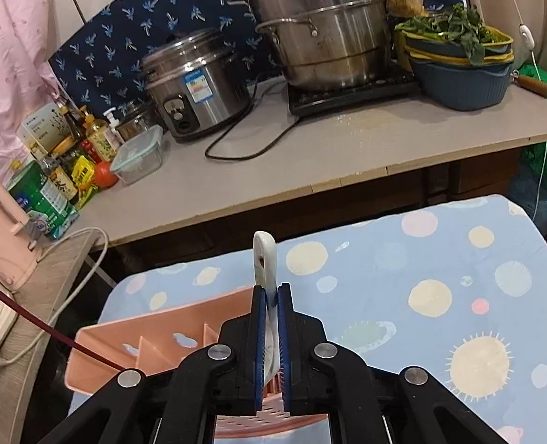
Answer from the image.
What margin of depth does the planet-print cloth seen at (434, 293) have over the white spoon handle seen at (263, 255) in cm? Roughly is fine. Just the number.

15

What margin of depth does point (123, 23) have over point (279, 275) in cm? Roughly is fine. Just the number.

34

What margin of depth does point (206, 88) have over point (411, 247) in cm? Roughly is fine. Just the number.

30

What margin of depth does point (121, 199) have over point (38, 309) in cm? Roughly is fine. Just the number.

25

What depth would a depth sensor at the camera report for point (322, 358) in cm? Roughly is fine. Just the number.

7

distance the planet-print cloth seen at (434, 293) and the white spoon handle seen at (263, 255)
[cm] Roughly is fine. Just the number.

24

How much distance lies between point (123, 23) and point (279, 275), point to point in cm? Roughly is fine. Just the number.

95

